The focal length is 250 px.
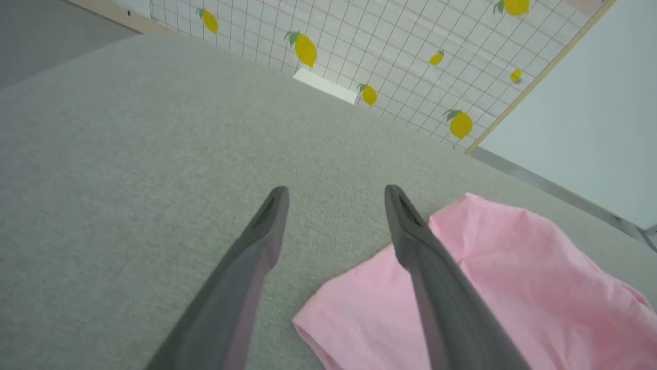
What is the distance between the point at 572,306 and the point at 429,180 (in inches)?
6.76

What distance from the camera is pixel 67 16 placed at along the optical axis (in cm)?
84.3

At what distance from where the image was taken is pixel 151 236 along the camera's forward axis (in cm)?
16.7

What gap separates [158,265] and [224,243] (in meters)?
0.04

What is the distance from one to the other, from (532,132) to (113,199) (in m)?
1.30

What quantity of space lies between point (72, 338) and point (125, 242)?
0.185ft

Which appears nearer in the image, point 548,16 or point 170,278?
point 170,278

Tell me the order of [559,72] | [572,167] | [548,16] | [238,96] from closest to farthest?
[238,96] → [548,16] → [559,72] → [572,167]

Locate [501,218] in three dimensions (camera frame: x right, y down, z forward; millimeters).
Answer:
(163, 41, 229)

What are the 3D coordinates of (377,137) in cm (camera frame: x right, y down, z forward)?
(6.9, -5.1, 33.9)

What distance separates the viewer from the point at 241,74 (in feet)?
1.10

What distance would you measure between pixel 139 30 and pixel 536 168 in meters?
1.72

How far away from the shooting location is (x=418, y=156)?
0.34 m

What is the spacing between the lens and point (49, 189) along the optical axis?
165mm

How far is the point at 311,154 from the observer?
26.7 cm

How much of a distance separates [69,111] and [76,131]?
0.03m

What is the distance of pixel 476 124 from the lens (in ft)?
2.75

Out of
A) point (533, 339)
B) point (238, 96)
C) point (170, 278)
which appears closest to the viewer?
point (170, 278)

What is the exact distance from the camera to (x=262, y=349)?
149 mm

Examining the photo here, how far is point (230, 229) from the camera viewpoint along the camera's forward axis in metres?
0.19

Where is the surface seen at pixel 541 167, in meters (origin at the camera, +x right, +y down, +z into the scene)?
(0.964, -0.031, 1.091)

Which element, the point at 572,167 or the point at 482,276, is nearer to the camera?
the point at 482,276

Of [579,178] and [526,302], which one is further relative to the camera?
[579,178]
